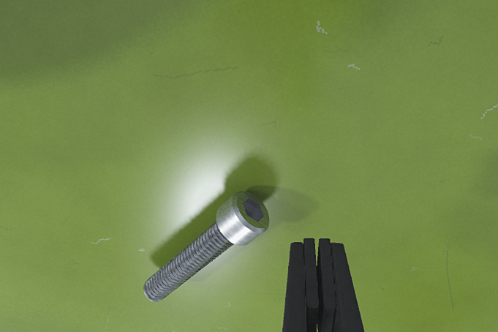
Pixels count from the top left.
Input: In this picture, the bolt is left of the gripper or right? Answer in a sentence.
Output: With the gripper as reference, the bolt sits to the left.
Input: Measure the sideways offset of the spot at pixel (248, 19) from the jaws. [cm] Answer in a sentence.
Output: I need to move sideways to line up with the spot at pixel (248, 19), and the move is 1.7 centimeters to the left.
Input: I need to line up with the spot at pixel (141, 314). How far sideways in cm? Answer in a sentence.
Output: The lateral move that lines the hand up with the spot at pixel (141, 314) is 7.2 centimeters to the left.
